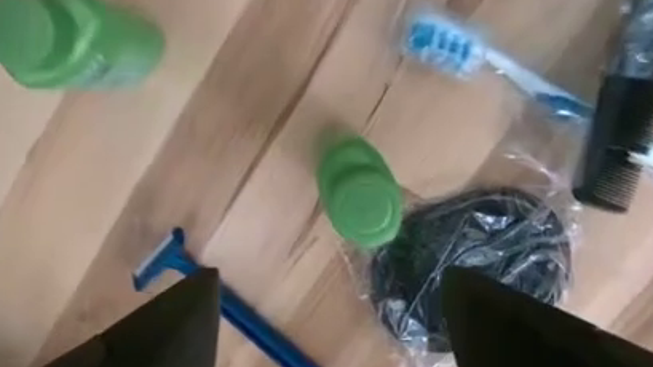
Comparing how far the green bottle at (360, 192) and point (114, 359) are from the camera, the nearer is point (114, 359).
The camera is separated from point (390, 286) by 9.8 inches.
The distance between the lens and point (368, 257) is 10.0 inches.
